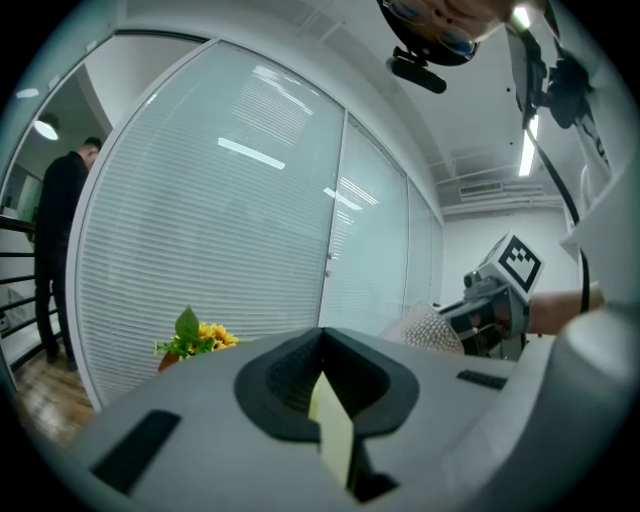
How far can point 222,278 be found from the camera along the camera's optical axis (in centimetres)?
49.0

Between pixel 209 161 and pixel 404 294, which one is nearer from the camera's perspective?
pixel 209 161

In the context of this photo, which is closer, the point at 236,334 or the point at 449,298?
the point at 236,334

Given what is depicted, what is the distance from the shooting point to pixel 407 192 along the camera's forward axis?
1424 mm

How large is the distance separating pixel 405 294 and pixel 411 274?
0.753 feet

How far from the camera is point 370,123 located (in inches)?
41.52

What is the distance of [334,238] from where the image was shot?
0.795m

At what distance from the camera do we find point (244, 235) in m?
0.539

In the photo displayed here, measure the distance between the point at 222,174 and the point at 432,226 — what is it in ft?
8.342

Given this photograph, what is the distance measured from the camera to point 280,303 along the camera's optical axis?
0.623 meters

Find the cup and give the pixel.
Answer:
(425, 326)

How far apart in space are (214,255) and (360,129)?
134.4 centimetres

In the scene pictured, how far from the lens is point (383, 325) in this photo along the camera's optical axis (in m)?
1.096

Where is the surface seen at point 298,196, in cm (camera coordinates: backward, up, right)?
(-67.6, 27.9, -9.8)

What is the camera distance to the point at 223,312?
1.597ft

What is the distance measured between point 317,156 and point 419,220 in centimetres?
147.2

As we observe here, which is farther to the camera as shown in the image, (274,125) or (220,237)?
(274,125)

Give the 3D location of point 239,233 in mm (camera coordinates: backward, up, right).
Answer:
(-528, 85, -302)
